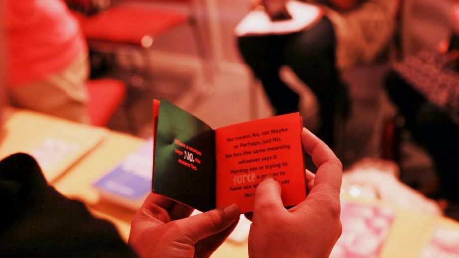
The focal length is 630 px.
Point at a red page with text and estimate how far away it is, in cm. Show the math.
Location: (259, 160)
Edge pixels: (217, 185), (300, 135)
Span in pixels = sqrt((300 - 217)^2 + (185 - 135)^2) = 97 px
Actual span: about 9.5 cm
Depth = focal length * actual span / span in pixels = 630 * 9.5 / 97 = 61.7 cm
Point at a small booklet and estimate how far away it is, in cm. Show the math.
Location: (225, 159)
Edge pixels: (155, 155), (303, 162)
Span in pixels = sqrt((303 - 155)^2 + (162 - 155)^2) = 148 px
Actual span: about 14.5 cm
Depth = focal length * actual span / span in pixels = 630 * 14.5 / 148 = 61.7 cm
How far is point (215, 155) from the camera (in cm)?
63.6
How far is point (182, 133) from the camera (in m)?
0.613
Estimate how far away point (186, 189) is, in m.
0.617
